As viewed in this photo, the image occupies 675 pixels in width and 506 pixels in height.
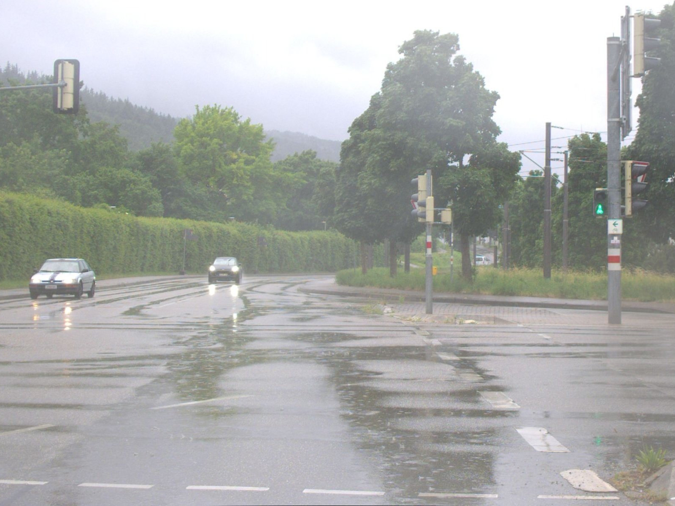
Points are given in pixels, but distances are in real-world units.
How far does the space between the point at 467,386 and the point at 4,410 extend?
203 inches

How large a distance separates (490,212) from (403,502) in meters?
44.1

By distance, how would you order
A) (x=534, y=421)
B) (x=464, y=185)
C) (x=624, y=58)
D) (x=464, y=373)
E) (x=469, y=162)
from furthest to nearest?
(x=469, y=162), (x=464, y=185), (x=624, y=58), (x=464, y=373), (x=534, y=421)

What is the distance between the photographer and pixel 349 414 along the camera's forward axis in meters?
13.1

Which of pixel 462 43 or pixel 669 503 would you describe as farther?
pixel 462 43

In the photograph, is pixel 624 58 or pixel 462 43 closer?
pixel 624 58

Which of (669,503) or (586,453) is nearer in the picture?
(669,503)

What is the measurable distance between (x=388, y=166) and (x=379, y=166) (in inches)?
78.0

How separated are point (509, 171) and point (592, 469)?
42610 millimetres

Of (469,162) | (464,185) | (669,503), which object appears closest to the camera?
(669,503)

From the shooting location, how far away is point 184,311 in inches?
1346

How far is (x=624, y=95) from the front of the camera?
3053cm

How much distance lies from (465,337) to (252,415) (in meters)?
12.2

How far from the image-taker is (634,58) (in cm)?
3055

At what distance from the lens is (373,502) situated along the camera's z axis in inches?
336

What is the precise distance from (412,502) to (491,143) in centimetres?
4342

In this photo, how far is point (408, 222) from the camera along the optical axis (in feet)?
204

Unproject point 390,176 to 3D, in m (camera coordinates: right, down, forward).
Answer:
(1.93, -2.75, 52.20)

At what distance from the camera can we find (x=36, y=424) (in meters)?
12.3

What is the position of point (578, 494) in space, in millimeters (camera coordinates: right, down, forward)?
(1489, 1482, 8944)

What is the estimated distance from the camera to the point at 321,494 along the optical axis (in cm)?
902

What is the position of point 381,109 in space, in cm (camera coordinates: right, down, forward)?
(194, -635, 6411)

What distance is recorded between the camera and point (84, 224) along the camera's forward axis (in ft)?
246
